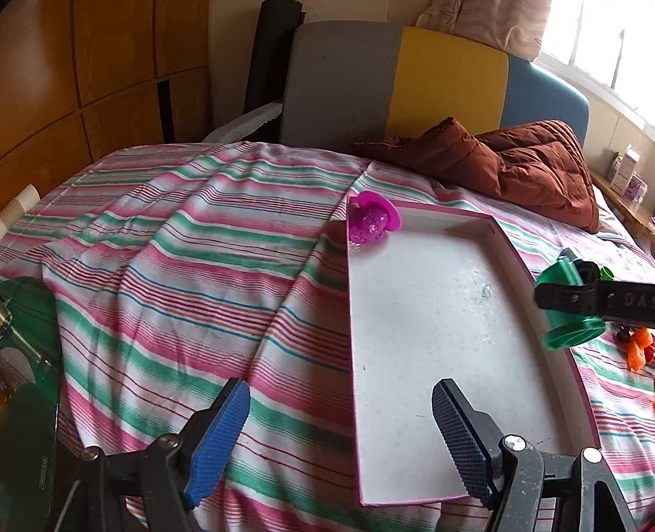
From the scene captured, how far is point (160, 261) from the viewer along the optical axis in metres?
0.285

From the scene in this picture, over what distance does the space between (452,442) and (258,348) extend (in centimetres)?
15.3

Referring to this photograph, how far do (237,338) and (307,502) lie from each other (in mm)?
133

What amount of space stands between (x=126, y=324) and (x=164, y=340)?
0.043 meters

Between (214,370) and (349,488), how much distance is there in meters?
0.125

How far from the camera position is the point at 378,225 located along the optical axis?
11.65 inches

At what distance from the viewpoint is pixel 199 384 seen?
0.185m

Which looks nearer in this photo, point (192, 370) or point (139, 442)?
point (139, 442)

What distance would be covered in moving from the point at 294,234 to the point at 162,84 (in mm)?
1073

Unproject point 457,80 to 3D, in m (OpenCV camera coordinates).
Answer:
(0.413, -0.629, 0.770)

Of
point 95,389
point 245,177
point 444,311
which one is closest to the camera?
point 95,389

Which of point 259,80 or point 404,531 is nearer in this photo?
point 404,531

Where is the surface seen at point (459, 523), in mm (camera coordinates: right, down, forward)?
(82, 157, 117)

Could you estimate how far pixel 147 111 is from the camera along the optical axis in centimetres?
85.5

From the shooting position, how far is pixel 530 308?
0.241 meters

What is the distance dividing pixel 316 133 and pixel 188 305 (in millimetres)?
907

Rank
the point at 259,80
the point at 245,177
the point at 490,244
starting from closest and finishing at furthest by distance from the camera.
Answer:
1. the point at 490,244
2. the point at 245,177
3. the point at 259,80

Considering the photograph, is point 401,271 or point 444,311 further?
point 401,271

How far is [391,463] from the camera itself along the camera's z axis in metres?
0.149

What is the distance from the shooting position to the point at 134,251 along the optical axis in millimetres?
298

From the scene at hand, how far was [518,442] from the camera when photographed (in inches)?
2.38

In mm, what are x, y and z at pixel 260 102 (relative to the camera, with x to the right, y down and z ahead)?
(-263, -650, 1015)

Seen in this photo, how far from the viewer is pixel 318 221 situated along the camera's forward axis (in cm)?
34.3
